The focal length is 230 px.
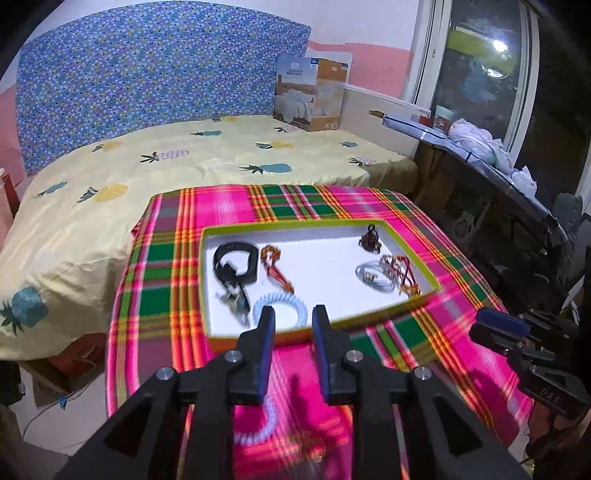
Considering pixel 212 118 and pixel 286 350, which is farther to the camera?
pixel 212 118

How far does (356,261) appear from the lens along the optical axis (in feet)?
1.014

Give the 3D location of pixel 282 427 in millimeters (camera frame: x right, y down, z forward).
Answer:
(-8, 139, 144)

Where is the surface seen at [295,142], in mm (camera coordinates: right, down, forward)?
(14, -548, 1026)

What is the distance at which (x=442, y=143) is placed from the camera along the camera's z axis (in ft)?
1.613

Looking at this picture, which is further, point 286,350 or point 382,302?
point 382,302

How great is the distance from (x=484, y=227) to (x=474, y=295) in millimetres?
613

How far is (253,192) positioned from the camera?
1.340 feet

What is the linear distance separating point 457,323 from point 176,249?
0.397 meters

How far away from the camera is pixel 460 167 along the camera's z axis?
94.9cm

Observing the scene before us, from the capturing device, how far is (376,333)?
0.227 meters

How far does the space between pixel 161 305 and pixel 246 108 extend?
4.984ft

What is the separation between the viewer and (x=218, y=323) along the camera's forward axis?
8.09 inches

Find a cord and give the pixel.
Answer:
(236, 295)

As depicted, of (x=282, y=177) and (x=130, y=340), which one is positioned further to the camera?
(x=282, y=177)

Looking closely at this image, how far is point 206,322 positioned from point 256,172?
0.574 m

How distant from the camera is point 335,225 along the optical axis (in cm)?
32.6

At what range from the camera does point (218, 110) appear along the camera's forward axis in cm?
118.6
